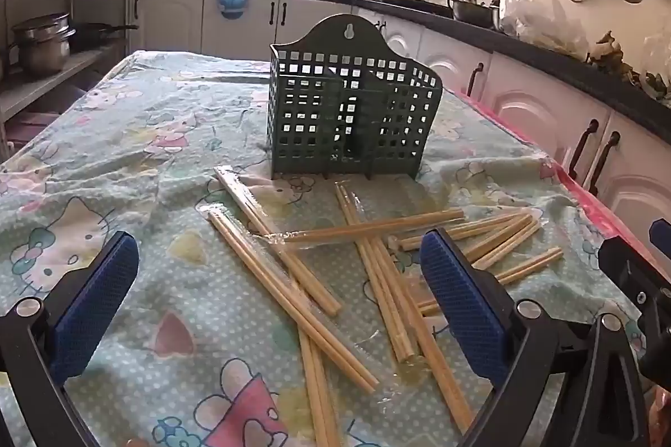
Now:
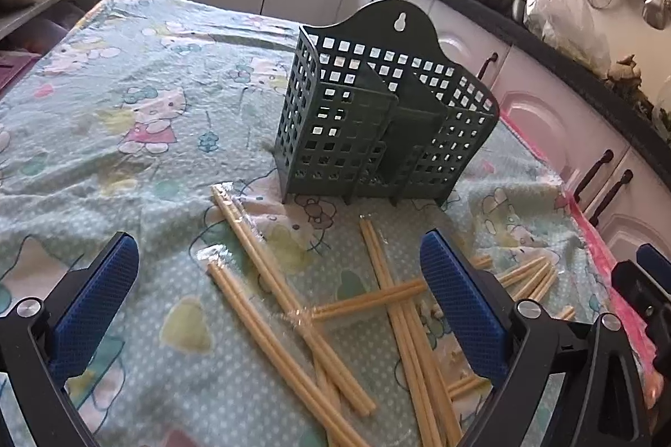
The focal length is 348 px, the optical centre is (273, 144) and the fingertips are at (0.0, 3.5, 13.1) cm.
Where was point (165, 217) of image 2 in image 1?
[177, 184]
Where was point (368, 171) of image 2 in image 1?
[338, 149]
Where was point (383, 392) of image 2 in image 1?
[352, 302]
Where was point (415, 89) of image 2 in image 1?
[374, 84]
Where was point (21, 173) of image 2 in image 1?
[67, 168]
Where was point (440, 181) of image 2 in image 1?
[408, 155]
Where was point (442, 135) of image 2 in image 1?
[396, 110]
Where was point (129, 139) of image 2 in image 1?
[152, 145]
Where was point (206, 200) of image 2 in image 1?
[210, 176]
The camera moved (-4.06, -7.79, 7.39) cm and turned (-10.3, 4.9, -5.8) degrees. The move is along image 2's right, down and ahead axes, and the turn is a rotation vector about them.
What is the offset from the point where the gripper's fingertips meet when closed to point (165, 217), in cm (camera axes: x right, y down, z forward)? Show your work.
In image 1: (177, 184)
Lens distortion: small
Corrected for the turn = (177, 184) rotated by (10.3, -4.9, 5.8) degrees = (144, 110)
Shift in y = 110 − 217 = -107 px
Pixels from centre = 110 − 144 = -34 px
Depth = (focal length × move down − pixels from centre × move ahead) ÷ shift = (348 × (-7.79) − (-34) × 7.39) ÷ (-107) = (-2710.92 − (-251.26)) ÷ (-107) = -2459.66 ÷ (-107) = 23.0 cm
Right of the camera ≈ -7.5 cm
Down from the camera ≈ 5.1 cm
Offset = (right, down, depth) − fingertips = (-7.5, 5.1, 23.0) − (0.0, 3.5, 13.1) = (-7.5, 1.6, 9.9) cm
Between the fingers? no
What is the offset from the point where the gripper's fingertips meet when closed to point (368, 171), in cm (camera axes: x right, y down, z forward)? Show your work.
In image 1: (338, 149)
Lens distortion: small
Corrected for the turn = (338, 149) rotated by (10.3, -4.9, 5.8) degrees = (311, 91)
Shift in y = 91 − 171 = -80 px
Pixels from centre = 91 − 144 = -53 px
Depth = (focal length × move down − pixels from centre × move ahead) ÷ shift = (348 × (-7.79) − (-53) × 7.39) ÷ (-80) = (-2710.92 − (-391.67)) ÷ (-80) = -2319.25 ÷ (-80) = 29.0 cm
Right of the camera ≈ 8.1 cm
Down from the camera ≈ 2.4 cm
Offset = (right, down, depth) − fingertips = (8.1, 2.4, 29.0) − (0.0, 3.5, 13.1) = (8.1, -1.1, 15.9) cm
Between the fingers? no
